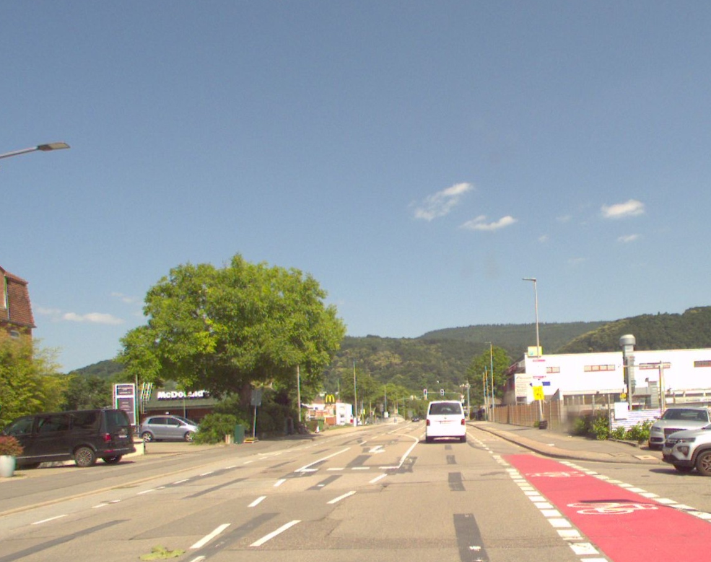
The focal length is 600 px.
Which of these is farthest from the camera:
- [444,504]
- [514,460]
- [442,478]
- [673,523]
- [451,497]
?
[514,460]

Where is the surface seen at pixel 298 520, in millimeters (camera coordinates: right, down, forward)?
(-809, 3331, 8262)

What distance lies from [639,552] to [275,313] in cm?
3402

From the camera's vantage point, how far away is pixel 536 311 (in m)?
36.1

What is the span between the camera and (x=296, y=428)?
48.5 meters

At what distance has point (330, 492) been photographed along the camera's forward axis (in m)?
11.3

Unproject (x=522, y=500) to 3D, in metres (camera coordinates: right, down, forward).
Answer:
(2.67, 3.44, 8.94)

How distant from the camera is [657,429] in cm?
1663

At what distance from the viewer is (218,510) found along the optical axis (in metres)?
9.67

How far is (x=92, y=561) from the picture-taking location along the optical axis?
22.0 feet

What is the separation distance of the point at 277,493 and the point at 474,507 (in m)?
4.71

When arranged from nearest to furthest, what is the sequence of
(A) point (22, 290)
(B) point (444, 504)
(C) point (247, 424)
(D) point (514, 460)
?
1. (B) point (444, 504)
2. (D) point (514, 460)
3. (C) point (247, 424)
4. (A) point (22, 290)

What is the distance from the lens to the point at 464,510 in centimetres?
816

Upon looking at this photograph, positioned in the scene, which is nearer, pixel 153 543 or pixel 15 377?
pixel 153 543

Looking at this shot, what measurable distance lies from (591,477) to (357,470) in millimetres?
6498

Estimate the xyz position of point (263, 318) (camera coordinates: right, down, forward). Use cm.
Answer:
(-507, 228, 3615)

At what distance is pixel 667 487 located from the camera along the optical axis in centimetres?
962

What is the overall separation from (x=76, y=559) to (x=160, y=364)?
3233 cm

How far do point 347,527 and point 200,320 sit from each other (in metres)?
33.0

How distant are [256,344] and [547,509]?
32.3 m

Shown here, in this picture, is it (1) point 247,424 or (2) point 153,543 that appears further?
(1) point 247,424

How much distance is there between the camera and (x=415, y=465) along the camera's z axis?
1660 centimetres

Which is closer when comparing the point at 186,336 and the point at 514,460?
the point at 514,460
